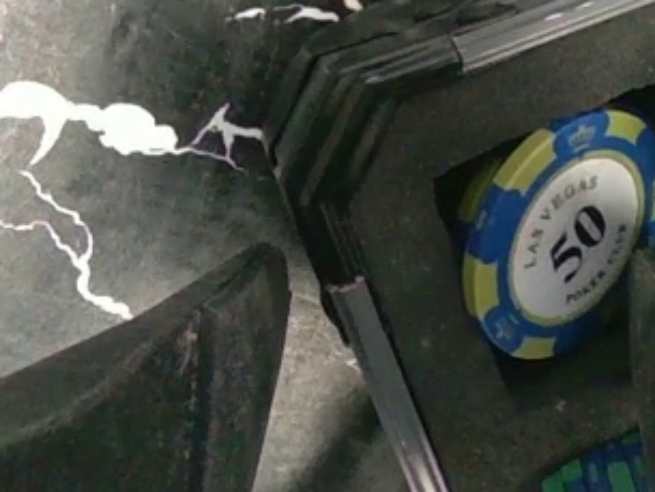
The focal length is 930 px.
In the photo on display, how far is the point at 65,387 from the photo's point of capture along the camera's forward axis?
0.095m

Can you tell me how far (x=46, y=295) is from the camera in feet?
0.574

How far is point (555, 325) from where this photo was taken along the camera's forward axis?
5.29 inches

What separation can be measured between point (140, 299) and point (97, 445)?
0.296 feet

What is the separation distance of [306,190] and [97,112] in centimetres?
5.7

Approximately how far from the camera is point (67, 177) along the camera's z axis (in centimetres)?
16.8

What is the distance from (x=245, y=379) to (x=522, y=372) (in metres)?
0.040

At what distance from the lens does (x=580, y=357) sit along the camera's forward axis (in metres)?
0.139

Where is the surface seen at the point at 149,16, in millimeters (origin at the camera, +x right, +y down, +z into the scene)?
(-29, -39, 161)

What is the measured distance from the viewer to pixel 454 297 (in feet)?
0.427

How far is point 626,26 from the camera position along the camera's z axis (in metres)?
0.119

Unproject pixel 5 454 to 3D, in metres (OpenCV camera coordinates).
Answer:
(-0.023, 0.015, 0.074)

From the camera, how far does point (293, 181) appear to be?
0.125 m

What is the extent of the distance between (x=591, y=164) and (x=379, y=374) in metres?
0.041

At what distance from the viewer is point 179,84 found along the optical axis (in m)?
0.165

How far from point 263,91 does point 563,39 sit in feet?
0.213

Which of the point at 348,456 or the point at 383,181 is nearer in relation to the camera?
the point at 383,181

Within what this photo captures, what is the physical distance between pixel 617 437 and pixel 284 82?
80 millimetres

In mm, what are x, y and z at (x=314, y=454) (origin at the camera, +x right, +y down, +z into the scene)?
(-2, 41, 194)

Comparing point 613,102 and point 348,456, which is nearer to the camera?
point 613,102
